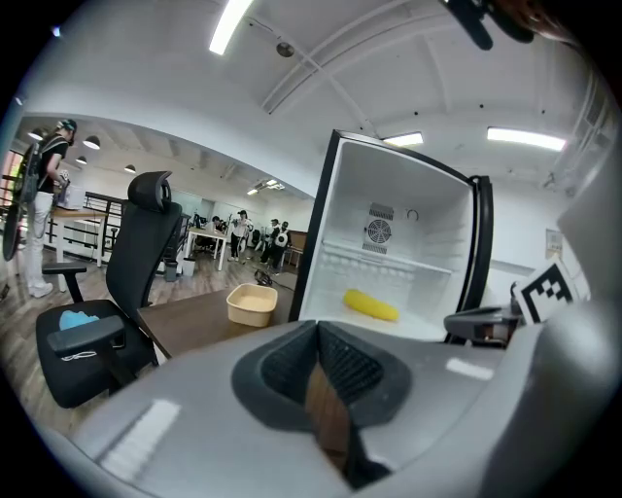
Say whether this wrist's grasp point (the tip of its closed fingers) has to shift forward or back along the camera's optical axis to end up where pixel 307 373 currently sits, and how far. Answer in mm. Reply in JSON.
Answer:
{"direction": "back", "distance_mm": 20}

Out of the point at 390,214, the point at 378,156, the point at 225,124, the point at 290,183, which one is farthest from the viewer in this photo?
the point at 290,183

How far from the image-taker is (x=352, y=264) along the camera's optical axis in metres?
0.498

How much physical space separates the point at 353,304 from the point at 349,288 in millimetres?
110

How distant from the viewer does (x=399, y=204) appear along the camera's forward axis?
48.3 centimetres

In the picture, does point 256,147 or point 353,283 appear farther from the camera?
point 256,147

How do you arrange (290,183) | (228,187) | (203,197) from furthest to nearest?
(228,187) → (203,197) → (290,183)

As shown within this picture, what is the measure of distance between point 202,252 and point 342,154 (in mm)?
4632

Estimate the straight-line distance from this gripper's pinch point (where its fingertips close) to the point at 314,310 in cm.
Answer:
25.8

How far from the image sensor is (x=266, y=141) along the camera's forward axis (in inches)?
97.02

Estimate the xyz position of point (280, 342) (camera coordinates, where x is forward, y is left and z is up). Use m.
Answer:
(0.074, 0.019, -0.054)

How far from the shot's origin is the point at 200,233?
237.0 cm

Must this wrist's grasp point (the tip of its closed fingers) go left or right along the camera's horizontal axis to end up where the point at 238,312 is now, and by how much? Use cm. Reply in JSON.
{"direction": "left", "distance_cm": 18.1}

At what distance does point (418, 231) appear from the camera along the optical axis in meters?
0.480

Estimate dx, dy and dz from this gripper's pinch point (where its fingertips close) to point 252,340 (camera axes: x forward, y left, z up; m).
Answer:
(-0.037, 0.044, 0.000)

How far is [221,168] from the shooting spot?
4.120 meters

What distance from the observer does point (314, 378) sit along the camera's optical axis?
0.644 ft

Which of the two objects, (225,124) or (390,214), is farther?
(225,124)

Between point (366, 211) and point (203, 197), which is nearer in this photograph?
point (366, 211)

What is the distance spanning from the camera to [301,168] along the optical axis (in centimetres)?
319.4

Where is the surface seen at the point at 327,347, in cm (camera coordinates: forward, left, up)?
(9.4, -1.0, -7.2)

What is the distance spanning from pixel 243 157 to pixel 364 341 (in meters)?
3.046

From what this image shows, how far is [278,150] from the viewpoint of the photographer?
2.681 m

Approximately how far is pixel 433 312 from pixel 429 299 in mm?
49

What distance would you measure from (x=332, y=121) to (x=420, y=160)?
3.082 m

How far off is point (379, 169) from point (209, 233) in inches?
125.45

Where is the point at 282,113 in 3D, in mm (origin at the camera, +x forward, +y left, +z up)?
(2298, 630, 2718)
